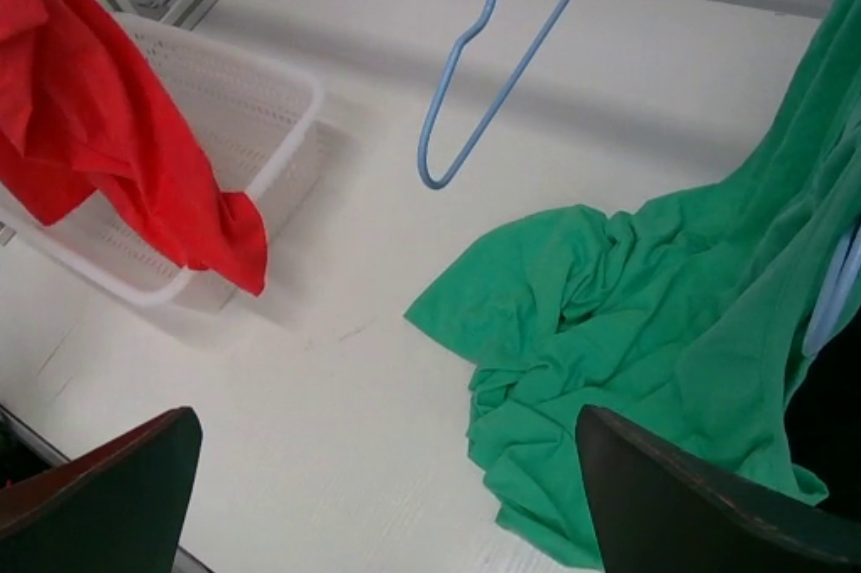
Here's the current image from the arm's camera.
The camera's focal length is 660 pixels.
**The teal garment near column 662, row 315, relative to the gripper: left side or right side?**
right

**Along the approach direction, how far must the gripper still advance to reach the red garment near column 10, row 53? Give it in inches. Digits only.**
12.2

**Is the black garment near column 846, row 436 right of the gripper or left of it?**
right

